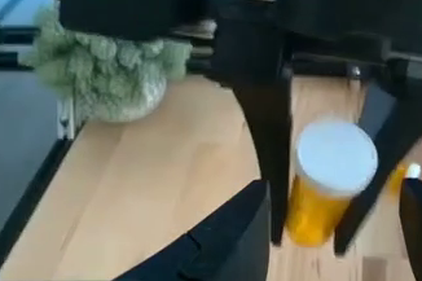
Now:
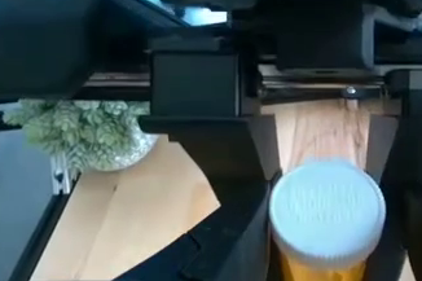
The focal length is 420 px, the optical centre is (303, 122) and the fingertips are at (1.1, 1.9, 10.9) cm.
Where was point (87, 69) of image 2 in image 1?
[173, 24]
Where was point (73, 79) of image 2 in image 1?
[163, 30]
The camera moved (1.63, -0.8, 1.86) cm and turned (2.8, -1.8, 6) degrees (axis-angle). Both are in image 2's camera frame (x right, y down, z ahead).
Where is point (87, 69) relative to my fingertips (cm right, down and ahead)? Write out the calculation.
Same point in image 1: (173, 24)
Lens distortion: small
Without the rotation = (173, 24) rotated by (-2.8, 1.8, -6) degrees = (180, 59)
Shift in x = 180 − 87 = 93 px
Pixels from centre = 180 − 303 = -123 px
Depth = (focal length × move right − pixels from centre × move ahead) / shift = (420 × 1.63 − (-123) × 1.86) / 93 = (684.6 − (-228.78)) / 93 = 913.38 / 93 = 9.8 cm
Right of the camera = (x − centre x) × depth / focal length = (87 − 303) × 9.8 / 420 = -5.0 cm
Down from the camera = (y − centre y) × depth / focal length = (69 − 122) × 9.8 / 420 = -1.2 cm
From the fingertips = (right, down, depth) − fingertips = (-5.0, -1.2, 9.8) − (1.1, 1.9, 10.9) = (-6.1, -3.1, -1.1) cm
Between the fingers? no
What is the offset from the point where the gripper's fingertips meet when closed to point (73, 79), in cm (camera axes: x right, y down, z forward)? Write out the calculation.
Same point in image 1: (163, 30)
Lens distortion: small
Without the rotation = (163, 30) rotated by (-2.8, 1.8, -6) degrees = (171, 66)
Shift in x = 171 − 73 = 98 px
Pixels from centre = 171 − 303 = -132 px
Depth = (focal length × move right − pixels from centre × move ahead) / shift = (420 × 1.63 − (-132) × 1.86) / 98 = (684.6 − (-245.52)) / 98 = 930.12 / 98 = 9.5 cm
Right of the camera = (x − centre x) × depth / focal length = (73 − 303) × 9.5 / 420 = -5.2 cm
Down from the camera = (y − centre y) × depth / focal length = (79 − 122) × 9.5 / 420 = -1.0 cm
From the fingertips = (right, down, depth) − fingertips = (-5.2, -1.0, 9.5) − (1.1, 1.9, 10.9) = (-6.3, -2.9, -1.4) cm
Between the fingers? no
